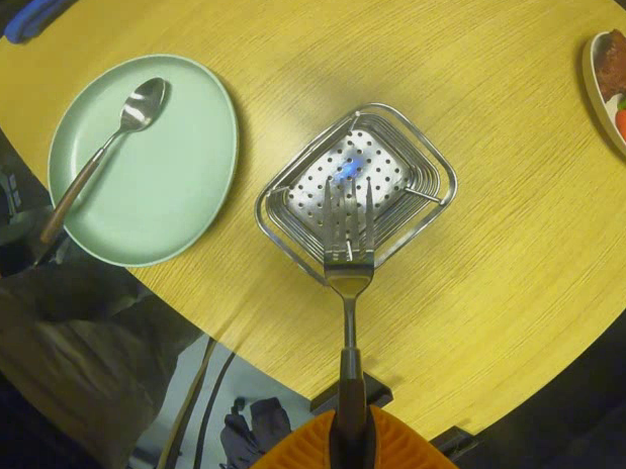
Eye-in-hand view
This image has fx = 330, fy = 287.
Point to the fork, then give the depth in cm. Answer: (348, 250), 16.2 centimetres
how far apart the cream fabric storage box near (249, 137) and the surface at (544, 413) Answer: not in view
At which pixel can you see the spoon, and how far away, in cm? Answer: (109, 147), 25.5 centimetres
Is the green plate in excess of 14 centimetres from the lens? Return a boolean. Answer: true
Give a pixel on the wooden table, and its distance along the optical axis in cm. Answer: (510, 240), 25.5 centimetres
